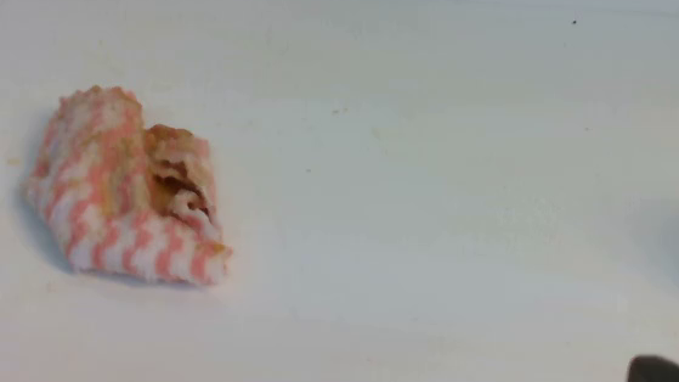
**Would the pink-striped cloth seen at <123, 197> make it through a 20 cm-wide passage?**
yes

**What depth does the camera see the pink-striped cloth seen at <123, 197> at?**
around 13.0 in

